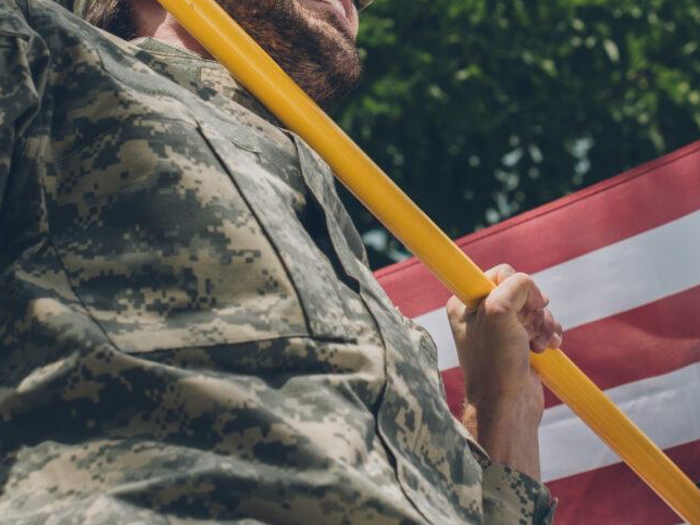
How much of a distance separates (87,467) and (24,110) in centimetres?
39

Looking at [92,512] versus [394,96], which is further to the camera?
[394,96]

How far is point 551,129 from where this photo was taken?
677cm

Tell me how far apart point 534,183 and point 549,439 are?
129 inches

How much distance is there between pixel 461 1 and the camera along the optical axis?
252 inches

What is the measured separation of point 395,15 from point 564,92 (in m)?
0.68

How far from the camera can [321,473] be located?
1.80 m

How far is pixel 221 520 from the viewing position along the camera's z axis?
5.74 feet

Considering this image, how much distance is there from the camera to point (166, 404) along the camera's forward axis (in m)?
1.82

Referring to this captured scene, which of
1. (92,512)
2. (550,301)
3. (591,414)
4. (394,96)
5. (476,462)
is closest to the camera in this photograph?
(92,512)

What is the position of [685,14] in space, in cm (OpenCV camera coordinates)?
(118, -87, 648)

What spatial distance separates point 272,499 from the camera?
177 centimetres

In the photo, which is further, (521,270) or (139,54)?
(521,270)

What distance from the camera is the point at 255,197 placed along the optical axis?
2.05 m

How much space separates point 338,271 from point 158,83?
32cm

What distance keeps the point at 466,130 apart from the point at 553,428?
298 centimetres

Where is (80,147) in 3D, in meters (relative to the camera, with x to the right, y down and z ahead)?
(-0.29, -0.12, 2.01)

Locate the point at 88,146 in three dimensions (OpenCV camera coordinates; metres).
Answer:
(-0.28, -0.13, 2.01)

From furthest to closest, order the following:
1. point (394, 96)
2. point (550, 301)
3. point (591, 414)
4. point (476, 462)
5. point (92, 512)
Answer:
point (394, 96)
point (550, 301)
point (591, 414)
point (476, 462)
point (92, 512)

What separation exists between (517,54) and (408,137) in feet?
1.58

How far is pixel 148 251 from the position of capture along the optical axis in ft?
6.35

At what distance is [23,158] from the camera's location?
1958 mm

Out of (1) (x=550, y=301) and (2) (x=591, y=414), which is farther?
(1) (x=550, y=301)
